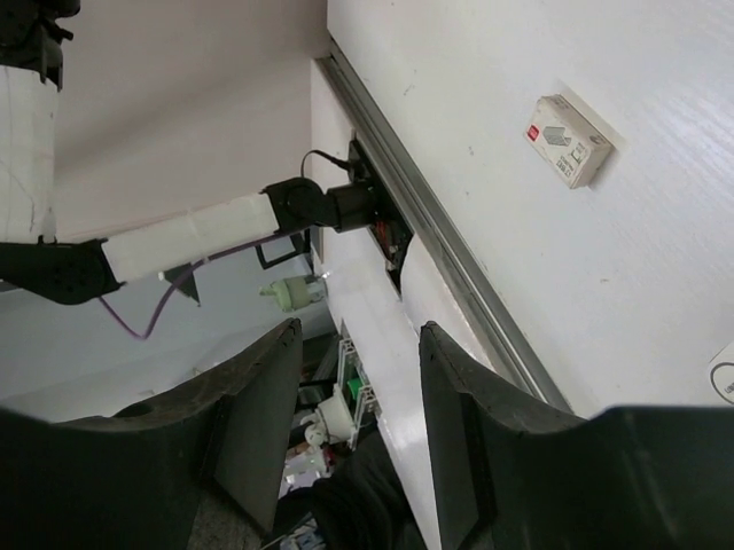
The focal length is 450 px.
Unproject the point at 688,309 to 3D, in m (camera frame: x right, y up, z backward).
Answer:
(0.165, -0.020, -0.236)

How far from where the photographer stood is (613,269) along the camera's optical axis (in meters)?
0.278

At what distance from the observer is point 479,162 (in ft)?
1.258

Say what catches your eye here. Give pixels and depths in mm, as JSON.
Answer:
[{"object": "labelled eraser", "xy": [568, 140], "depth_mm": 267}]

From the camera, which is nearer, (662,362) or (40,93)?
(662,362)

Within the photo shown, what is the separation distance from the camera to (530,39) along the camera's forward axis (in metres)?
0.293

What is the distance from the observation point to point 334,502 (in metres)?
0.992

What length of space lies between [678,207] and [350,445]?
107.0 centimetres

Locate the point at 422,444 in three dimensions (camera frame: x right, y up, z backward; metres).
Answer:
(0.073, -0.278, -0.725)

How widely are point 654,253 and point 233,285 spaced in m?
2.678

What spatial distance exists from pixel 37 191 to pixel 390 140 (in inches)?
15.50

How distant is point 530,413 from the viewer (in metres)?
0.074

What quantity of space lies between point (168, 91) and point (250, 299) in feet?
7.149

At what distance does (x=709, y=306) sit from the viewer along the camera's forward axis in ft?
0.740

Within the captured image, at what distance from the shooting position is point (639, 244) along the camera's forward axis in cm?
25.5

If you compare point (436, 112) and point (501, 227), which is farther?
point (436, 112)

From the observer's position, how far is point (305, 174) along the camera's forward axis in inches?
37.24

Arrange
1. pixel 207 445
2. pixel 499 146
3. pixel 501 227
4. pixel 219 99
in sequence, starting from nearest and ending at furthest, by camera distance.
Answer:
pixel 207 445 < pixel 499 146 < pixel 501 227 < pixel 219 99
